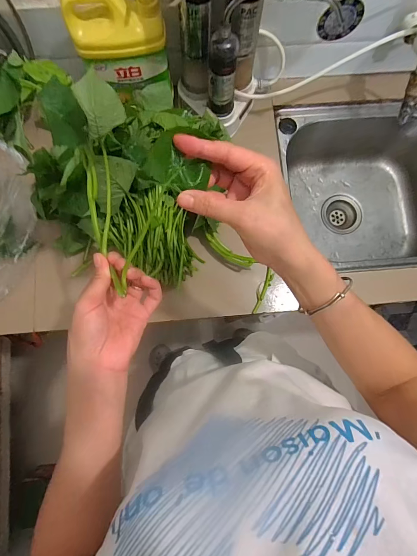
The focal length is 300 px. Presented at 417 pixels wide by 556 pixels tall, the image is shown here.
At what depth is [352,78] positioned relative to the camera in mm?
658

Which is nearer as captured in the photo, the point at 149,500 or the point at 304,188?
the point at 149,500

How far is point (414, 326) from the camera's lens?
1.437 metres

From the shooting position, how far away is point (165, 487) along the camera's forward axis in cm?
20.4

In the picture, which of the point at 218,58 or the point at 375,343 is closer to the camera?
the point at 375,343

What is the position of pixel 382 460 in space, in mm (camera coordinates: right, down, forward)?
(106, 111, 185)

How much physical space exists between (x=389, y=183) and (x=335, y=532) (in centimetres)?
87.3

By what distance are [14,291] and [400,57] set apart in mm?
882

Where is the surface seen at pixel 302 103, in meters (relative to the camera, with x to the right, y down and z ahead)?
(0.208, -0.385, 0.668)

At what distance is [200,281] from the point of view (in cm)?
96.9

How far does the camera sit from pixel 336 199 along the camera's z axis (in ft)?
2.744

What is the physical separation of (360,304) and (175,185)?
21.9cm

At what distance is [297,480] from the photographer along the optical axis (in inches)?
7.39

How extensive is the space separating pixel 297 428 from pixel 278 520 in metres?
0.059

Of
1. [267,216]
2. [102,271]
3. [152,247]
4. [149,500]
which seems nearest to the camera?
[149,500]

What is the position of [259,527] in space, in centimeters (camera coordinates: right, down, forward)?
(3.0, 14.4, 17.4)

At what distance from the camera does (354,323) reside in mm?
318

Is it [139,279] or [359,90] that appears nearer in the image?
[139,279]

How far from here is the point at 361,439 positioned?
198 millimetres

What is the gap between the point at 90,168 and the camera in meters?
0.316

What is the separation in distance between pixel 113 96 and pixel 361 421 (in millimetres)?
315

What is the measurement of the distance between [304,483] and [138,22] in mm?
594

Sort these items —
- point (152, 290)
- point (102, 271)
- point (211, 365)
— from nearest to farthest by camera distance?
point (102, 271)
point (152, 290)
point (211, 365)
